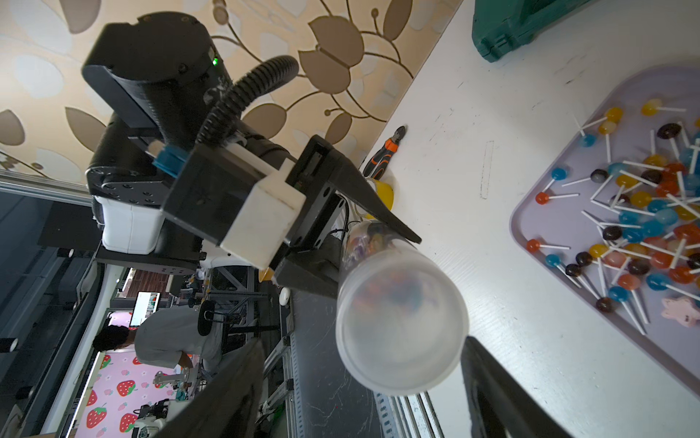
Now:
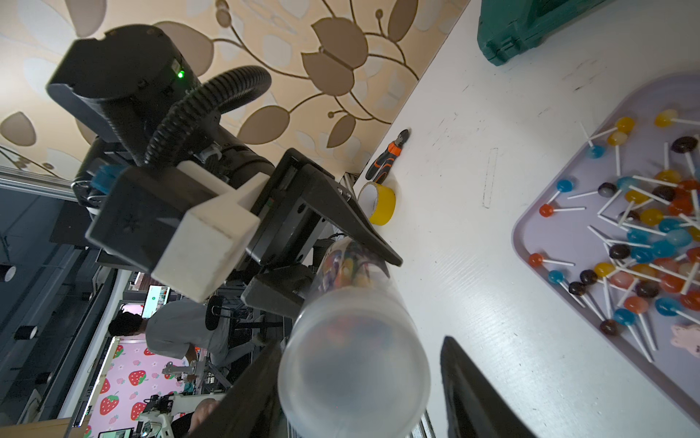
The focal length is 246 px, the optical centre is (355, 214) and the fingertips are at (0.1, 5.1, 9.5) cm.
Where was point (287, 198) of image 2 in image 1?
[315, 182]
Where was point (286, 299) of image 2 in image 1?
[315, 278]
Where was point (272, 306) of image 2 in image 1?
[303, 285]
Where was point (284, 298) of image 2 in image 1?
[314, 277]
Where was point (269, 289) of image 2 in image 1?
[299, 269]
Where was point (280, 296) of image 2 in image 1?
[309, 274]
